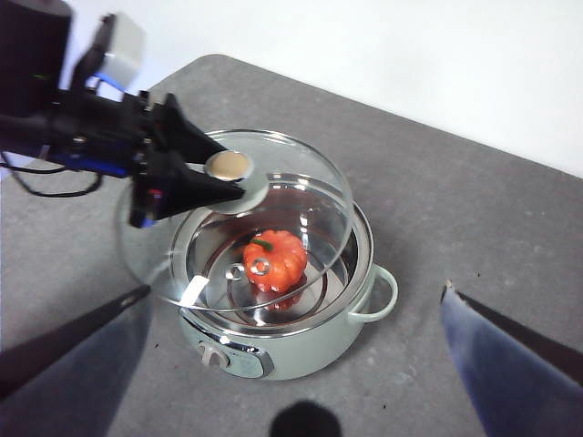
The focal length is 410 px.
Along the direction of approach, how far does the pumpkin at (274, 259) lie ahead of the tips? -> 12.9 in.
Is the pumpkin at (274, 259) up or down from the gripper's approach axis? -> Down.
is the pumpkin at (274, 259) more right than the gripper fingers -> No.
